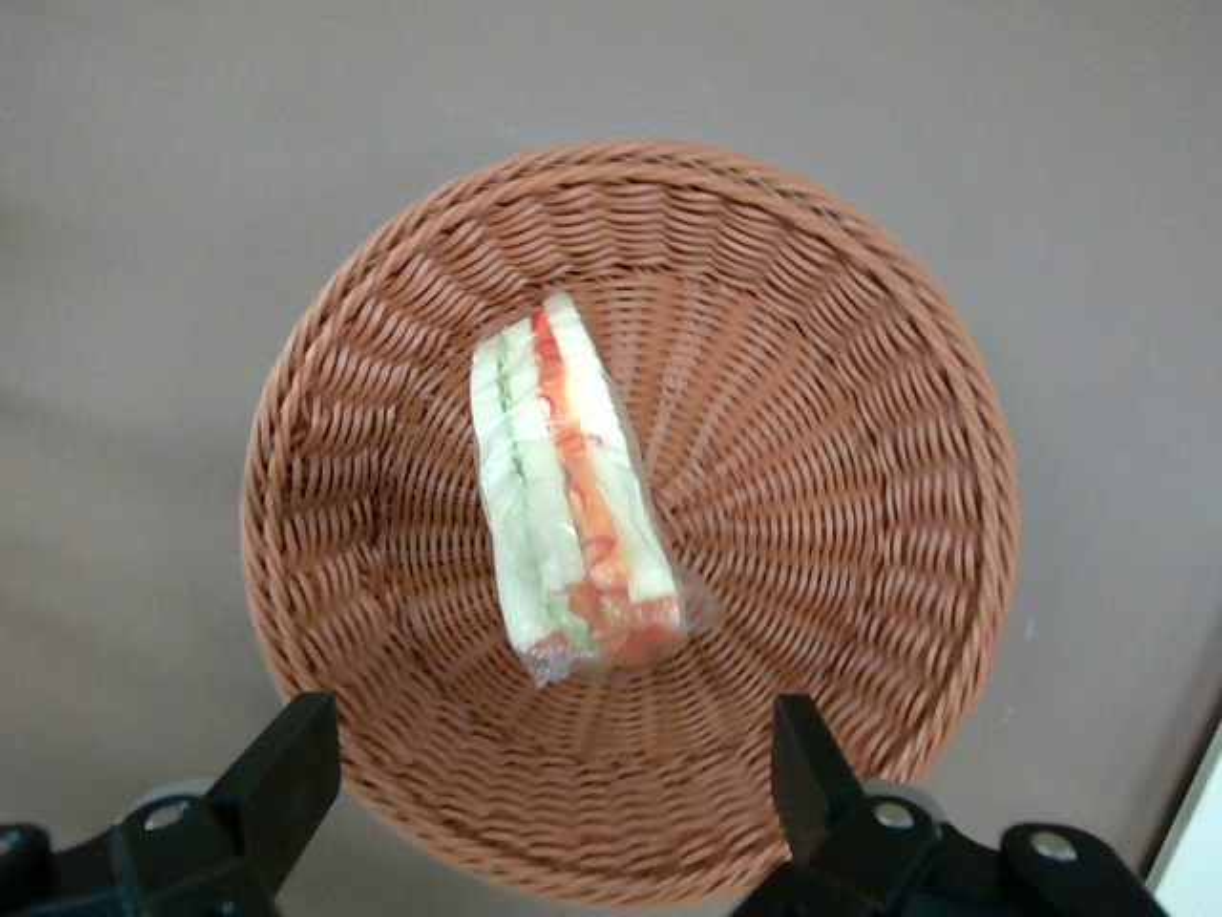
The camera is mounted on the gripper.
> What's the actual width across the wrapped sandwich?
About 4.9cm
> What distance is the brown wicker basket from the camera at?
About 31.5cm
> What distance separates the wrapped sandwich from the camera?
About 20.5cm
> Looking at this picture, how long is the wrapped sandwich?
About 11.6cm
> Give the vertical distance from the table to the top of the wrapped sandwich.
About 13.1cm
